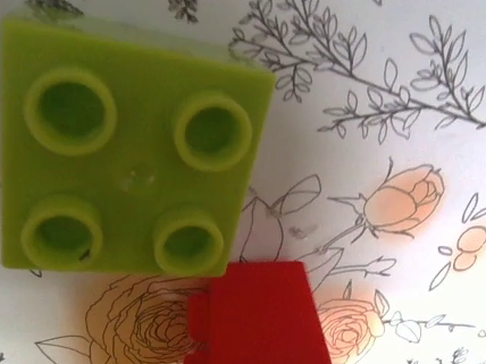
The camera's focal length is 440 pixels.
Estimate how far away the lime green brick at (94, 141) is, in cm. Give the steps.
Actual span ~ 3.1 cm
Edges: (1, 137), (256, 149)
Apparent span = sqrt((256 - 1)**2 + (149 - 137)**2) = 255 px
Distance = focal length * actual span / apparent span = 440 * 3.1 / 255 = 5.3 cm
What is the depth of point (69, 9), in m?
0.06
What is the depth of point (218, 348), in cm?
7.0
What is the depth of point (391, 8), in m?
0.07
